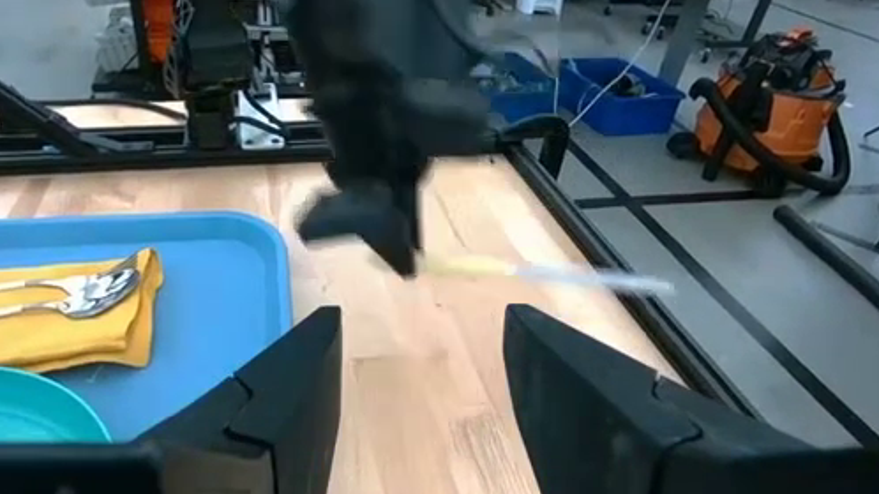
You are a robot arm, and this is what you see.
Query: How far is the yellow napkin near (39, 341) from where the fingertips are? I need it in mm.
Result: 377 millimeters
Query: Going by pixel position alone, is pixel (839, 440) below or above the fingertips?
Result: Below
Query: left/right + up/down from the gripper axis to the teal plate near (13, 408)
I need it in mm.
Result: Left 237 millimeters, down 180 millimeters
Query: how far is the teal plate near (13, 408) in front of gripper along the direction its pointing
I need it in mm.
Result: 202 millimeters
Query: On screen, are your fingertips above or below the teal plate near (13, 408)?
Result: Above
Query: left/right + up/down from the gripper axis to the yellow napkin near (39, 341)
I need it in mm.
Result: Left 239 millimeters, down 157 millimeters
